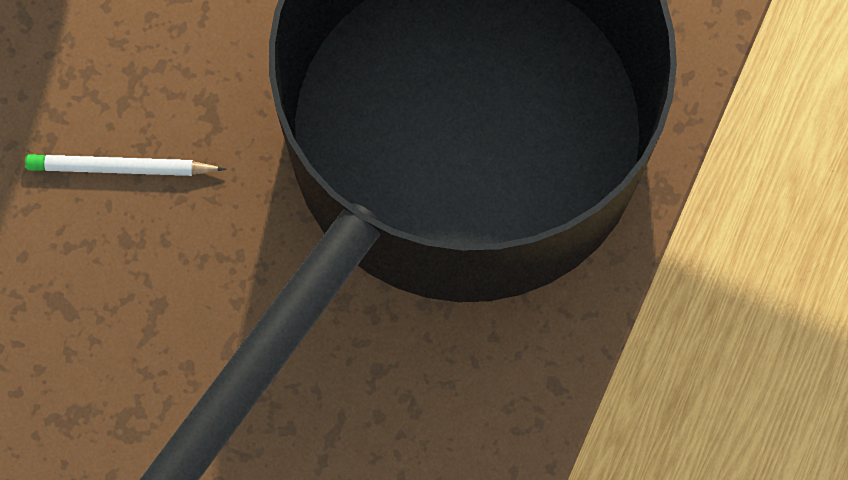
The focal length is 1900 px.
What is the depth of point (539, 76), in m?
1.047
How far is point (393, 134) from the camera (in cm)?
103.8
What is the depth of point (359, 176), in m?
1.031
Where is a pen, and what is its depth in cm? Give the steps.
Pixel: (117, 165)
Opposite edges: (25, 162), (226, 169)
Size in the image = sqrt((226 - 25)^2 + (169 - 162)^2) = 201 px
Real size ≈ 10.8 cm
Distance = focal length * real size / size in the image = 1900 * 10.8 / 201 = 102.1 cm
